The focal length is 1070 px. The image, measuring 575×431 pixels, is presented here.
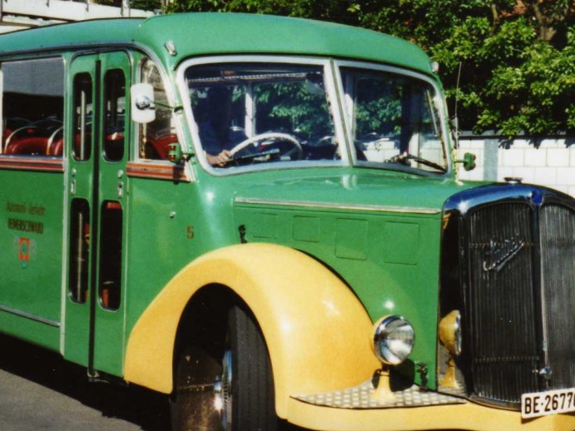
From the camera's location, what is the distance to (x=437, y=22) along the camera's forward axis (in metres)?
15.6

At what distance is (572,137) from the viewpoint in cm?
1315

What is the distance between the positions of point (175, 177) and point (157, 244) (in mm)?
444

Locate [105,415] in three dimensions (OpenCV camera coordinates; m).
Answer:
(-1.26, 1.39, 7.38)

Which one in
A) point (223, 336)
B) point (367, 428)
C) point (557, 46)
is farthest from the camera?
point (557, 46)

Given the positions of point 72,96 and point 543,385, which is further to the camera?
point 72,96

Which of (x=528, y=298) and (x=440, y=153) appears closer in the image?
(x=528, y=298)

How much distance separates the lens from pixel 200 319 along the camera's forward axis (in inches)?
239

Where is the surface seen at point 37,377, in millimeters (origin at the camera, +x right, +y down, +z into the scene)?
(-2054, 1333, 8722)

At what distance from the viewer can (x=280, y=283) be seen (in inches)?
209

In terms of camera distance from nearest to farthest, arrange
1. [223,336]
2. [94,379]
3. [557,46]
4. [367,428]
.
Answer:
[367,428]
[223,336]
[94,379]
[557,46]

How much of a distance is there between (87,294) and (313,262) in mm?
2183

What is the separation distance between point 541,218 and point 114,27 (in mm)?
3180

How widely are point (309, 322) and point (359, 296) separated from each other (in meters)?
0.43

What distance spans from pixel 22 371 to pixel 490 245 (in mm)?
5085

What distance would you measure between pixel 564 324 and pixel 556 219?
53cm

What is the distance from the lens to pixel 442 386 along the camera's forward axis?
5243 millimetres

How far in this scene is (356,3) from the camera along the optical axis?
636 inches

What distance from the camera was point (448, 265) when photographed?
17.0 ft

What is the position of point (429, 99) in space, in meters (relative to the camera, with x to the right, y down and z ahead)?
(0.96, -0.78, 7.31)

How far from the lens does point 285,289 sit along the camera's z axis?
5.27 metres

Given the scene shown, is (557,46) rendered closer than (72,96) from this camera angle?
No

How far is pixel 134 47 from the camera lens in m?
6.73
